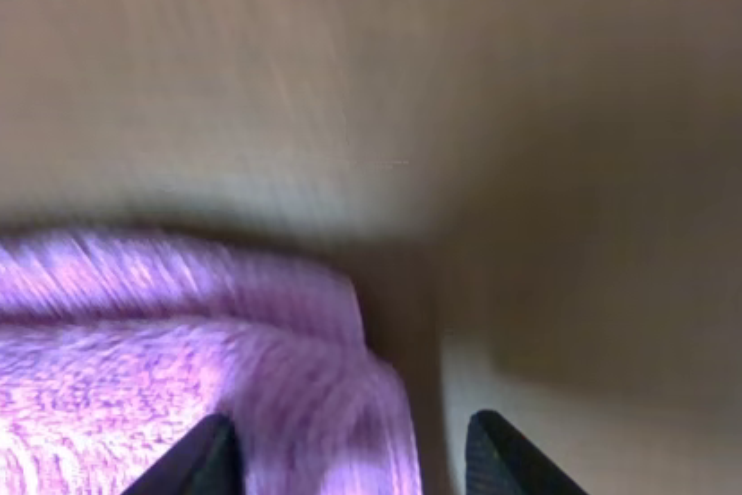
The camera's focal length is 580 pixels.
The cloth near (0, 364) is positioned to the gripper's left.
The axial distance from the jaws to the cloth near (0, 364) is 0.028 metres.
